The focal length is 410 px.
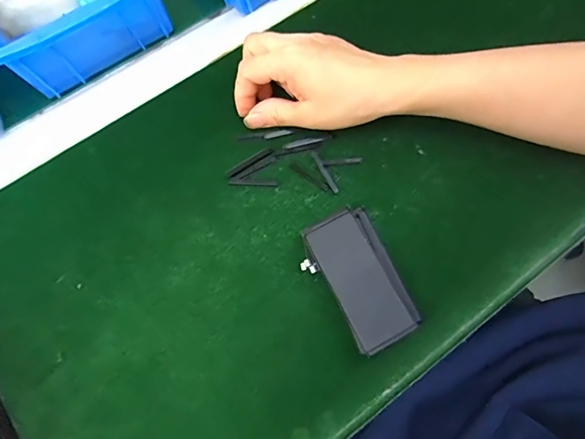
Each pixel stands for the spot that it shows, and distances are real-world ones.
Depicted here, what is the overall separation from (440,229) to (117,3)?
0.990 feet

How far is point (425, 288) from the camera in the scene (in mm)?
287

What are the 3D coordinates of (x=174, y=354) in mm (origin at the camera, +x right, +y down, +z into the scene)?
(-79, 92, 297)

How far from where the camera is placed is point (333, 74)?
282mm

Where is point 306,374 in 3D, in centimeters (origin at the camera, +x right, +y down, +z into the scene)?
(1.0, 10.3, 27.9)

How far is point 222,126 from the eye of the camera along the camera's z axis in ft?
1.125

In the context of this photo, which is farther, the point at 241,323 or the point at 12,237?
the point at 12,237

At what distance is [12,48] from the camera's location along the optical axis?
321mm

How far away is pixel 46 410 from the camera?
0.298 m

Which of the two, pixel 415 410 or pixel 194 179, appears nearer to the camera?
pixel 194 179

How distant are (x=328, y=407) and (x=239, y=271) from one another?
0.111 meters

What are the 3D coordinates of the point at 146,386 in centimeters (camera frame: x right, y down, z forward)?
(-9.6, 11.1, 29.4)

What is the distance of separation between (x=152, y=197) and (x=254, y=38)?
0.147m

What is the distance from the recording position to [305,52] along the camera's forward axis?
11.37 inches

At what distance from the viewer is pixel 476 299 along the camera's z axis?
10.95 inches

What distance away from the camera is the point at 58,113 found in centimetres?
38.1

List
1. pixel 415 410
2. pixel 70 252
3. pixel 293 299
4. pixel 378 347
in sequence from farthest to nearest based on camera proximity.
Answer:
pixel 415 410, pixel 70 252, pixel 293 299, pixel 378 347

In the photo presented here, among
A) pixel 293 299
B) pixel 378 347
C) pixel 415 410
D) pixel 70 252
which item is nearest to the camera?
pixel 378 347

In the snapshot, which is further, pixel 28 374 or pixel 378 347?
pixel 28 374

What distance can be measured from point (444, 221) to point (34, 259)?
30.9 cm

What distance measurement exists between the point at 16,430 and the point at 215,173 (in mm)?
212

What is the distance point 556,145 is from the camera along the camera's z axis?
290 mm

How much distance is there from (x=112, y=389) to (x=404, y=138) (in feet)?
0.903
